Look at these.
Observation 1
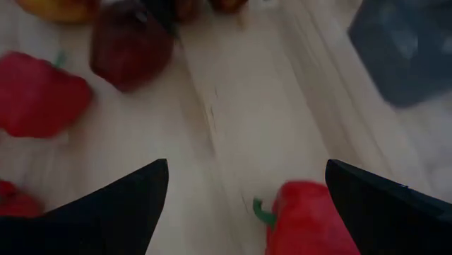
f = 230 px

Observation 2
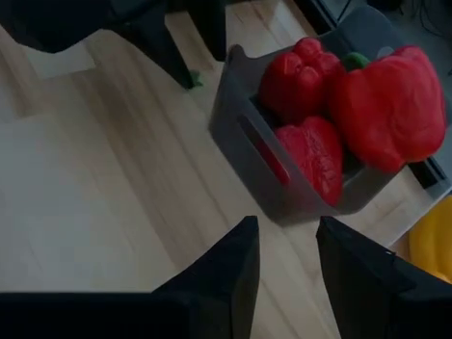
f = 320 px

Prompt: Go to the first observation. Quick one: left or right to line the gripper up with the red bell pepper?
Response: Left

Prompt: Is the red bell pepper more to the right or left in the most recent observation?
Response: Right

